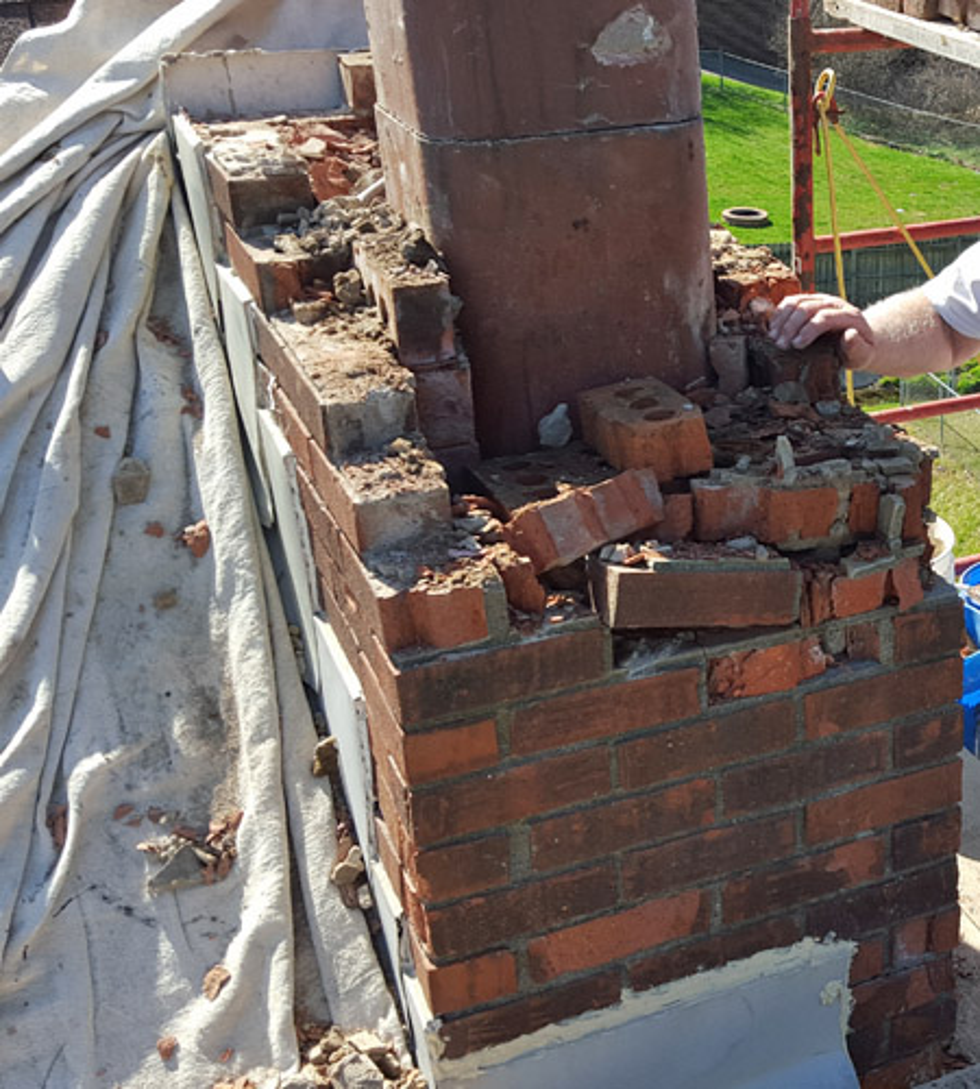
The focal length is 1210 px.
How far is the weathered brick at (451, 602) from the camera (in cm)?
179.5
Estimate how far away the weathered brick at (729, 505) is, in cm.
198.3
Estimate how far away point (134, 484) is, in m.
2.883
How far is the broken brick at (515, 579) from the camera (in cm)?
187.6
